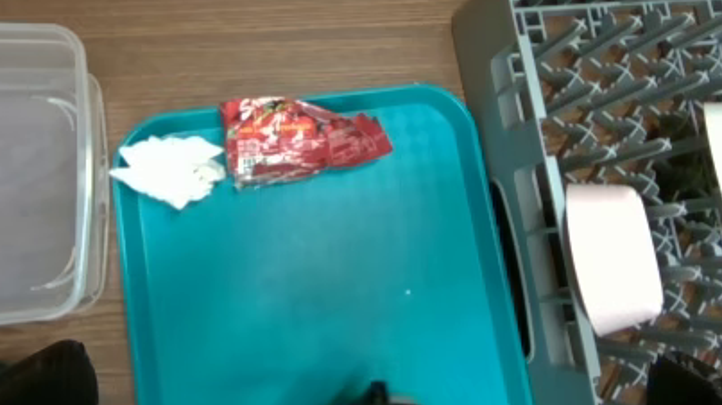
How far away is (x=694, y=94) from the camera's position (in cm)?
56.5

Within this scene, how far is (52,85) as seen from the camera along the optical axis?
460 mm

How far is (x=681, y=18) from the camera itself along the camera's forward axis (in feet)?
1.79

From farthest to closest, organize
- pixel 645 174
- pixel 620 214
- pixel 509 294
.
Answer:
1. pixel 645 174
2. pixel 509 294
3. pixel 620 214

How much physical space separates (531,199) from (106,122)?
0.35 meters

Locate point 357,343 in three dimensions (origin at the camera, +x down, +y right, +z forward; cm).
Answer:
(11.6, -0.3, 48.8)

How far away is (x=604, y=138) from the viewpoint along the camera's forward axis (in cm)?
55.0

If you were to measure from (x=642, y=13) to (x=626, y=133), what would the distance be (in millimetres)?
127

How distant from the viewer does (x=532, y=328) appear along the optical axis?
48.6cm

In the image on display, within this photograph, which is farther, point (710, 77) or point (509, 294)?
point (710, 77)

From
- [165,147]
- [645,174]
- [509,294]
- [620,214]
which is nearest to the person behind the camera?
[620,214]

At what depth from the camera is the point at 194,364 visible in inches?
18.23

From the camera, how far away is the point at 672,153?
1.740 feet

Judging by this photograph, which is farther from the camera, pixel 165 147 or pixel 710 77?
pixel 710 77

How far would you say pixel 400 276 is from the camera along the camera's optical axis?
502 mm

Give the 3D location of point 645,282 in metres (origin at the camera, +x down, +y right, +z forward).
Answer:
(0.055, 0.199, 0.403)

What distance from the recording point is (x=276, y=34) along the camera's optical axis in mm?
508

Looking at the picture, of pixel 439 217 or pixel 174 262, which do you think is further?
pixel 439 217

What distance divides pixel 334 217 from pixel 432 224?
0.287ft

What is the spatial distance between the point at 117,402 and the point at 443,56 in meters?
0.40

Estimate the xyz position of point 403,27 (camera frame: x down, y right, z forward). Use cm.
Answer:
(-16.3, 4.0, 53.3)

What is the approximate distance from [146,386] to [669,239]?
1.553ft
